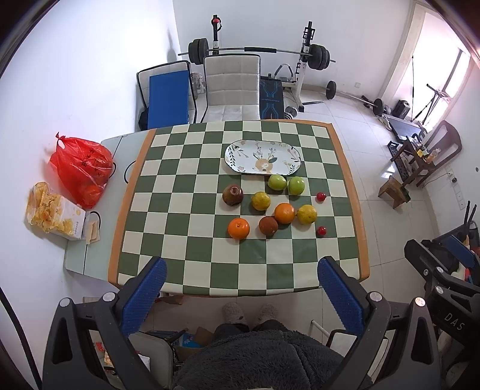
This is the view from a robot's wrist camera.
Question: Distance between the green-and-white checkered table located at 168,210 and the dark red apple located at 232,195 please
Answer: 0.225 meters

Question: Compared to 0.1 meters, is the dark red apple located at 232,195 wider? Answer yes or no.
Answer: No

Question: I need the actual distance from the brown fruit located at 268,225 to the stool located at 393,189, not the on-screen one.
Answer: 1.507 meters

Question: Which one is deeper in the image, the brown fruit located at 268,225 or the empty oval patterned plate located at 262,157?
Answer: The empty oval patterned plate

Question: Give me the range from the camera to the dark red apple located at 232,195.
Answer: 0.539 meters

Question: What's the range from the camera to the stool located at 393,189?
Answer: 1.241 meters

